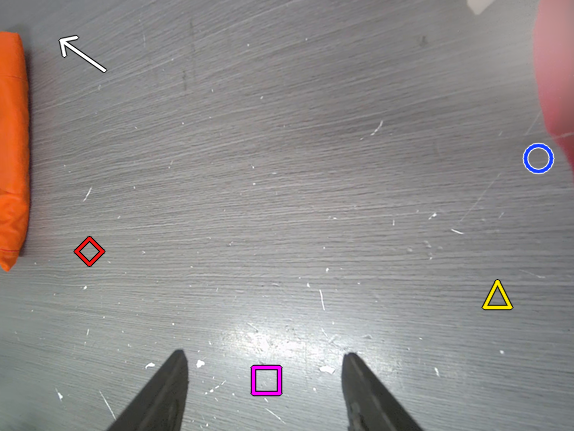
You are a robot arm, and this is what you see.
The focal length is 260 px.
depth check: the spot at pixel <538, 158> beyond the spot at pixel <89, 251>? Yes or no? No.
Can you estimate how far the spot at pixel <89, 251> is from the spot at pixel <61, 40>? About 25.7 cm.
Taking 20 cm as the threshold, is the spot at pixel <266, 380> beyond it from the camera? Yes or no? Yes.
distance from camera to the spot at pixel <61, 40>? About 30.8 cm.
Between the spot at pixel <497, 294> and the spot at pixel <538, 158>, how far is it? About 8.5 cm.
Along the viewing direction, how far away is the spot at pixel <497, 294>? About 18.6 cm.
